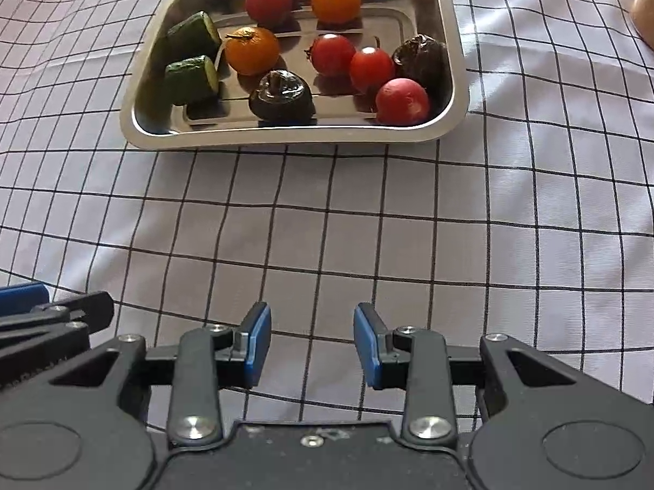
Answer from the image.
The small round red tomato at column 402, row 99 has a width of 0.036m.
